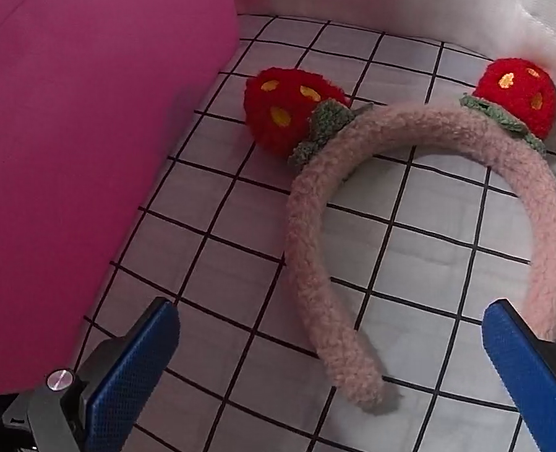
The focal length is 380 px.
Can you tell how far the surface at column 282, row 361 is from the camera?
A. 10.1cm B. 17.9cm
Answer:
B
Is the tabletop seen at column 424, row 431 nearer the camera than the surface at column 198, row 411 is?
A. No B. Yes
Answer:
B
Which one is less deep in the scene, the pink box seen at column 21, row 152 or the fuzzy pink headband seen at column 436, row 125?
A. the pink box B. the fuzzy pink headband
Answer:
A
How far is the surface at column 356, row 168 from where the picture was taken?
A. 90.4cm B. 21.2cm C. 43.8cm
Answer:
B
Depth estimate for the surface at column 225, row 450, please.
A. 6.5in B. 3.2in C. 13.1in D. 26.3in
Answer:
A
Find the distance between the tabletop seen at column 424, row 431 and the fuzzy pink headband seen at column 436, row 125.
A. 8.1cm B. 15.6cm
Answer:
B
